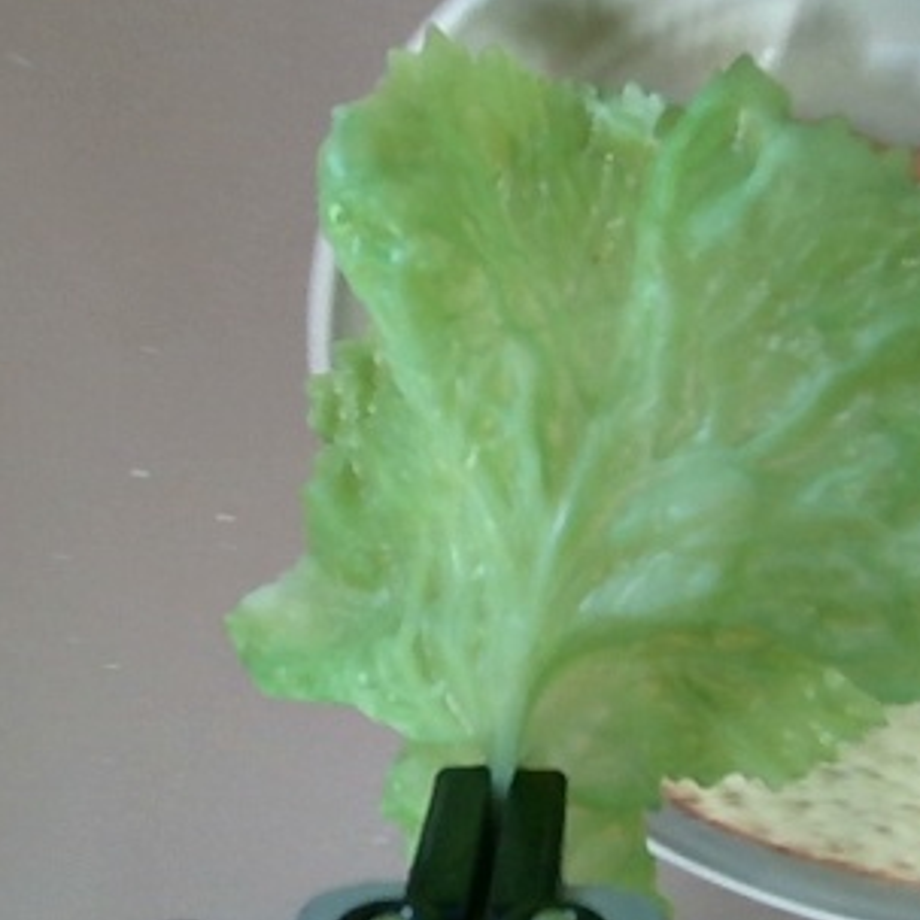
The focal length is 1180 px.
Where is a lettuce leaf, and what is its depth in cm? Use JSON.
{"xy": [666, 444], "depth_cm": 15.6}
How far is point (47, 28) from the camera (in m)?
0.250
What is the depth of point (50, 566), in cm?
35.1
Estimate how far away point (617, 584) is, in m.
0.157
